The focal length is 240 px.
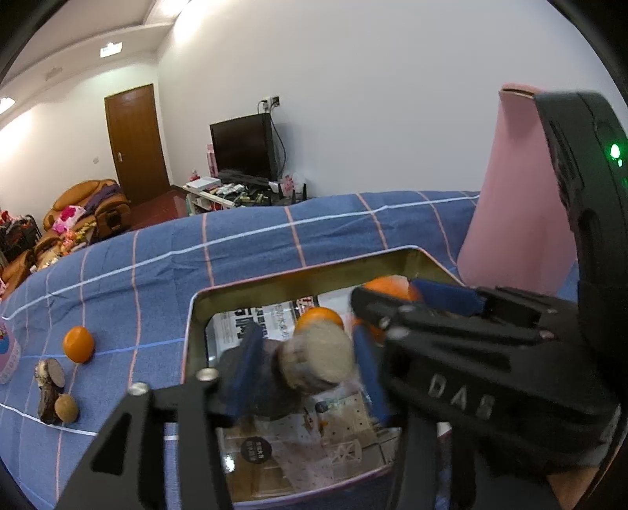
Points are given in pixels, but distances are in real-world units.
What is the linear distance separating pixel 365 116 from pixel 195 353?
1.175m

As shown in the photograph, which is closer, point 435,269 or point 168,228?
point 435,269

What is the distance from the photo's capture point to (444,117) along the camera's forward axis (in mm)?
694

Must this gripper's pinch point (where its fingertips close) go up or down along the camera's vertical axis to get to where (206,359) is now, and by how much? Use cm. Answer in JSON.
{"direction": "down", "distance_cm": 3.5}

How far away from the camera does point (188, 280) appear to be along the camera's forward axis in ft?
0.710

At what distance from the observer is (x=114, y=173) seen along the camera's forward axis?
2770 mm

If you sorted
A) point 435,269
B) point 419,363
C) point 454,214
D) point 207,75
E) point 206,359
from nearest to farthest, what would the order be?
point 419,363 < point 206,359 < point 435,269 < point 454,214 < point 207,75

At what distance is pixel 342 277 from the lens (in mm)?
209

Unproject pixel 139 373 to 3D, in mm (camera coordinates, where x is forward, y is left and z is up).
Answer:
(156, 145, -91)

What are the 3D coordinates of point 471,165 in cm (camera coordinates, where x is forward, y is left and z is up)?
(71.4, -64.5, 40.1)

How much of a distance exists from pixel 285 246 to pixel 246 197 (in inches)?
51.40

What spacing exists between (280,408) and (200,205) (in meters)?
2.172

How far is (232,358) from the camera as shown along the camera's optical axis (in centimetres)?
8.4

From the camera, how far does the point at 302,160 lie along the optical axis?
1.370 metres

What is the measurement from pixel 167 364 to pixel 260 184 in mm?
1463

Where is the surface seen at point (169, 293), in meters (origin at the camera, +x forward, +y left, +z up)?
(0.210, 0.136, -0.025)

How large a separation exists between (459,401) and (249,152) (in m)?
1.698

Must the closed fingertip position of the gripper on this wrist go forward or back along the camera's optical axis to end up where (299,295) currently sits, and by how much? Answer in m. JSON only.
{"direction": "forward", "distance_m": 0.079}

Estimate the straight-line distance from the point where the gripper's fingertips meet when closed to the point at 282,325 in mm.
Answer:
70

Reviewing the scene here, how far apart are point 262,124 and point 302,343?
4.883 feet

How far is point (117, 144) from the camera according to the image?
260.2cm

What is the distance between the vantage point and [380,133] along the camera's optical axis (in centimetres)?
94.8

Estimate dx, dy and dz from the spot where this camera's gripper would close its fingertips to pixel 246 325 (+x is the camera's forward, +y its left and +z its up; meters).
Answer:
(0.065, 0.051, -0.013)

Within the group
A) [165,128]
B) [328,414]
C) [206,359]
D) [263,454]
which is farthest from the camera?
[165,128]

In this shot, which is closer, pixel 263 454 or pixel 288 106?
pixel 263 454

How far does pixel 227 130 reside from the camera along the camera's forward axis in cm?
152.0

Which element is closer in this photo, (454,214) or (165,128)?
(454,214)
